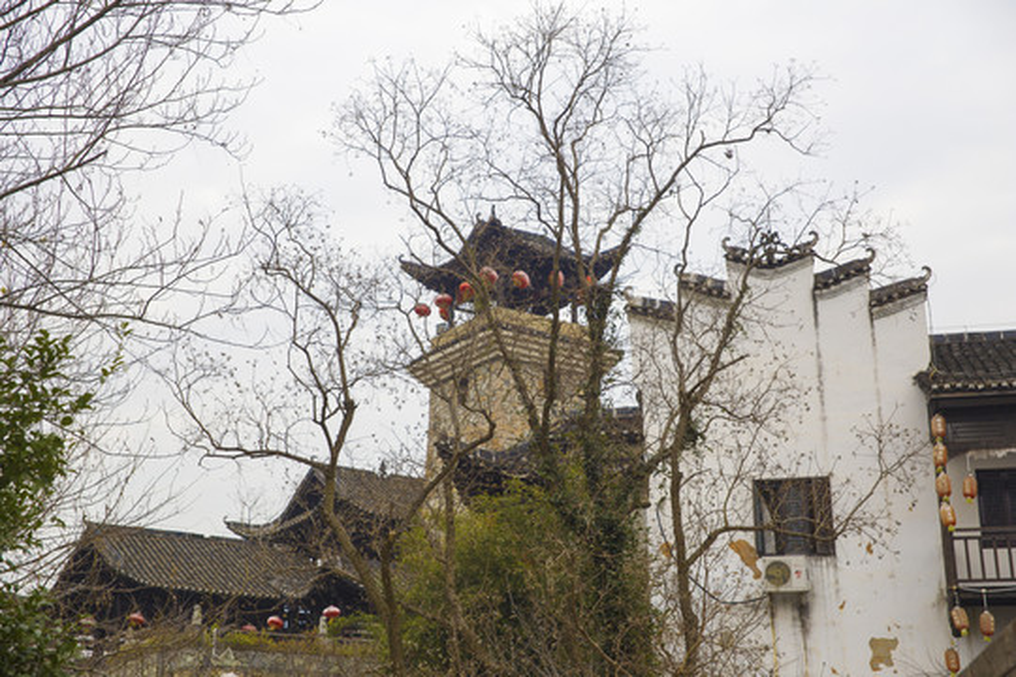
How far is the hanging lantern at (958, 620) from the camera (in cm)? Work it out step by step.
Opposite edges: (956, 604), (963, 636)
Physical size ≈ 38.6 cm
Size in the image = √((963 − 956)² + (636 − 604)²) = 33 px
Focal length ≈ 1130 px
Distance from the camera = focal length × physical size / size in the image = 1130 × 38.6 / 33 = 1321.8 cm
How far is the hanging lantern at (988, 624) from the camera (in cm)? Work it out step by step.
Opposite edges: (985, 609), (989, 640)
Physical size ≈ 36.2 cm
Size in the image = √((989 − 985)² + (640 − 609)²) = 31 px
Distance from the camera = focal length × physical size / size in the image = 1130 × 36.2 / 31 = 1319.5 cm
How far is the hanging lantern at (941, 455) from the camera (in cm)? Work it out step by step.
Opposite edges: (939, 441), (941, 468)
Physical size ≈ 32.3 cm
Size in the image = √((941 − 939)² + (468 − 441)²) = 27 px
Distance from the camera = focal length × physical size / size in the image = 1130 × 32.3 / 27 = 1351.8 cm
